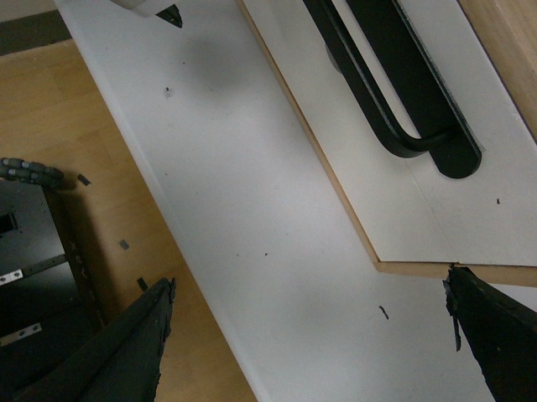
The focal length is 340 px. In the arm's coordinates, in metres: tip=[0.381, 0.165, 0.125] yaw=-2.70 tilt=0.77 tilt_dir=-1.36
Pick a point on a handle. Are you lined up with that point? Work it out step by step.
Handle: at (439, 121)
Going straight down, the gripper lands at: (225, 278)
Gap right in the image ≈ 0.090 m
Gap up in the image ≈ 0.081 m
Image right, in the arm's axes = (cos(yaw), sin(yaw)) = (cos(-2.70), sin(-2.70)) = (-0.904, -0.427)
Image up, in the arm's axes = (-sin(yaw), cos(yaw)) = (0.427, -0.904)
Move = gap right * image right + gap up * image up = 0.090 * (-0.904, -0.427) + 0.081 * (0.427, -0.904) = (-0.047, -0.112) m
Goal = tip + move = (0.381, 0.165) + (-0.047, -0.112) = (0.334, 0.053) m
Length of the move = sqrt((-0.047)^2 + (-0.112)^2) = 0.121 m
Lined up (within 0.02 m)? 0.121 >= 0.02, so no
